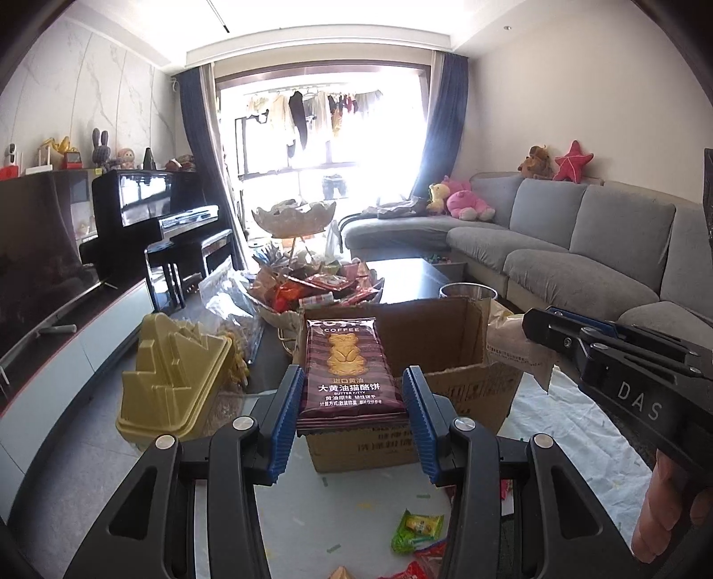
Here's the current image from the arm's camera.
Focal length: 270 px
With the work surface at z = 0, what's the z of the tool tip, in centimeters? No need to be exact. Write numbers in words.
twenty-one centimetres
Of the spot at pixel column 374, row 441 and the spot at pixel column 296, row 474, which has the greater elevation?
the spot at pixel column 374, row 441
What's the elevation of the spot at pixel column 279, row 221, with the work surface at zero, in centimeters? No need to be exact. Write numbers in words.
twenty-five centimetres
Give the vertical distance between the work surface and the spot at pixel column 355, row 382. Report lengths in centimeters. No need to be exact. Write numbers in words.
twenty-two centimetres
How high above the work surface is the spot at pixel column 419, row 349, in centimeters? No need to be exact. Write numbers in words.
eight centimetres
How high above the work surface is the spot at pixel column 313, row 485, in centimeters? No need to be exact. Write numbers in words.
zero centimetres
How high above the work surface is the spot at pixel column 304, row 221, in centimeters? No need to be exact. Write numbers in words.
twenty-four centimetres
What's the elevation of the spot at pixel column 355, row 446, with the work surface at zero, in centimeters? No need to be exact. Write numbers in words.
six centimetres
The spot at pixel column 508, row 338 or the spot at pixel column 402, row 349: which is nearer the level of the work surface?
the spot at pixel column 402, row 349
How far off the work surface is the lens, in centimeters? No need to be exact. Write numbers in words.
thirty centimetres
